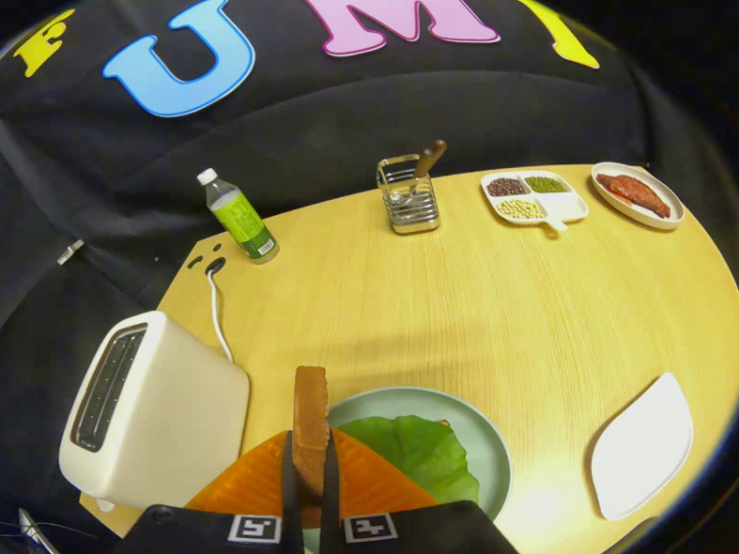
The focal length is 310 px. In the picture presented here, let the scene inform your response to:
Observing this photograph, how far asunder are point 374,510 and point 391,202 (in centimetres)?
42.7

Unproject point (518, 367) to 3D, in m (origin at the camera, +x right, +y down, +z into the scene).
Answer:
(0.147, 0.092, 0.259)

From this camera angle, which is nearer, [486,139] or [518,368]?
[518,368]

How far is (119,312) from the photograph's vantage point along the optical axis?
2.219 ft

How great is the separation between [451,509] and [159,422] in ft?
0.67

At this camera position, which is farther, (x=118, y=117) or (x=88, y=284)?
(x=88, y=284)

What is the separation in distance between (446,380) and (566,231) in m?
0.31

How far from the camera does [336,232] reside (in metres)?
0.55

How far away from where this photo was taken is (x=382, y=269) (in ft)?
1.39

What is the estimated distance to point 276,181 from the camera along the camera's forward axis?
2.067ft

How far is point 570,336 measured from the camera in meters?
0.26

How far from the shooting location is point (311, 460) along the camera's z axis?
96 mm

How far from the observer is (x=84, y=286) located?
1.923 feet

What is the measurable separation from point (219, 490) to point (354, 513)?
1.78 inches

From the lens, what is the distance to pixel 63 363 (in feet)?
1.49

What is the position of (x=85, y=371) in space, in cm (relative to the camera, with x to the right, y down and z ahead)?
(-73.4, 26.3, 51.2)

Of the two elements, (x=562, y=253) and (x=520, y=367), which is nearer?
(x=520, y=367)
